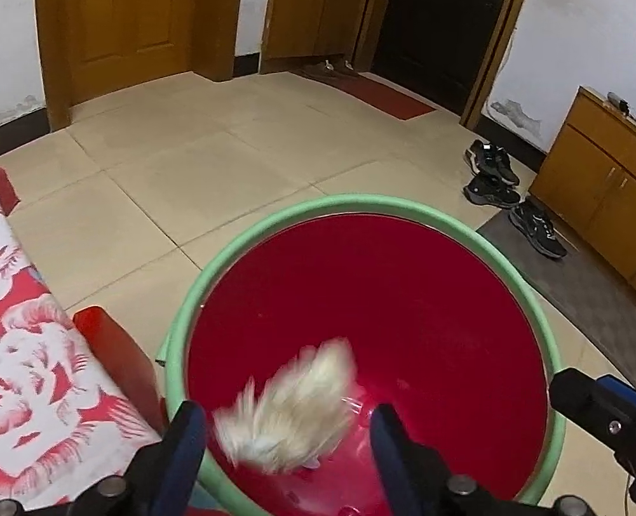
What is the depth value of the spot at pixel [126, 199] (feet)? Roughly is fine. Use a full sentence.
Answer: In camera coordinates, the spot at pixel [126, 199] has a depth of 4 ft.
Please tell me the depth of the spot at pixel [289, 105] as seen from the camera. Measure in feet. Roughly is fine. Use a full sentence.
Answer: The range from the camera to the spot at pixel [289, 105] is 6 ft.
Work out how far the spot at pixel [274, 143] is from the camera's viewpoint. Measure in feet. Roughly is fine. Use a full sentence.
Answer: Relative to the camera, the spot at pixel [274, 143] sits at a depth of 5 ft.
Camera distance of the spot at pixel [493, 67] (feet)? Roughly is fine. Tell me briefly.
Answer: The spot at pixel [493, 67] sits 6 ft from the camera.
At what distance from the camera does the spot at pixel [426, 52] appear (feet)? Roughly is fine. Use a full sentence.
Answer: The camera is separated from the spot at pixel [426, 52] by 7 ft.
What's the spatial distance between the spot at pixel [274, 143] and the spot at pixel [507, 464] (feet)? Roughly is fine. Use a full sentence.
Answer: The real-world distance between the spot at pixel [274, 143] and the spot at pixel [507, 464] is approximately 5 ft.
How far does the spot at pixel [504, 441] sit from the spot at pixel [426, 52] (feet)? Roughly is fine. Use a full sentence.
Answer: The 3D distance between the spot at pixel [426, 52] and the spot at pixel [504, 441] comes to 8 ft.
